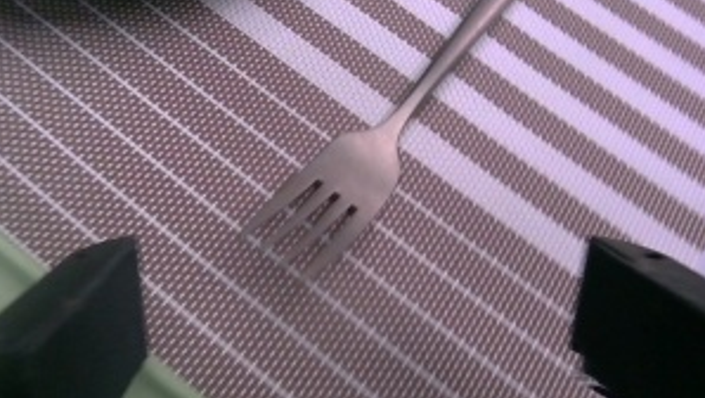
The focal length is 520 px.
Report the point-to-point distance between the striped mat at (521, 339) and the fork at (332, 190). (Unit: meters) 0.064 m.
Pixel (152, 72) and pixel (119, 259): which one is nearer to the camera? Pixel (119, 259).
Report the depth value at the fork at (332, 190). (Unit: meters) 0.141 m.
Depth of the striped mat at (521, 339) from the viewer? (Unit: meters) 0.137 m.
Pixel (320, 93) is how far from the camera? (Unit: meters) 0.153 m.
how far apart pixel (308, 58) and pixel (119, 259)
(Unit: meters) 0.097 m.
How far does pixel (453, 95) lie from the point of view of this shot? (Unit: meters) 0.163 m.
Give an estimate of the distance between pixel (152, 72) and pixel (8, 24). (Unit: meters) 0.042 m.
